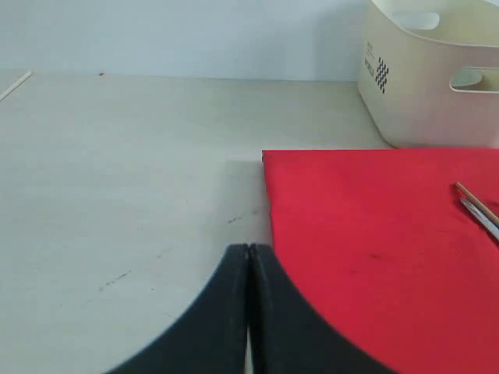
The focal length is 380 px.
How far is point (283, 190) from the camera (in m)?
0.394
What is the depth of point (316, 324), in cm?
7.5
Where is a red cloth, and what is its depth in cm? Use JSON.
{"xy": [378, 245], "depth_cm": 34.4}
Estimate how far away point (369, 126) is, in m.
0.549
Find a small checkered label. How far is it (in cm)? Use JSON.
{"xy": [383, 70], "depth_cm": 50.2}
